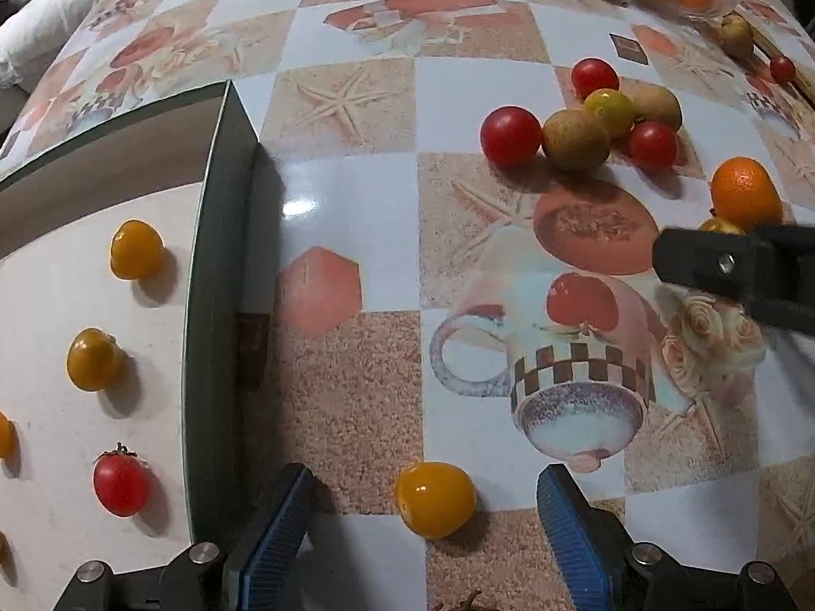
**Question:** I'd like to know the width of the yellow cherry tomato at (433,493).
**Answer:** Roughly 2.2 cm.

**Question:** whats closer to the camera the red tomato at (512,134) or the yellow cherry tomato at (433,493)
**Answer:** It's the yellow cherry tomato.

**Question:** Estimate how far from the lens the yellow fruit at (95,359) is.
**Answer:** I'd estimate 10.7 cm.

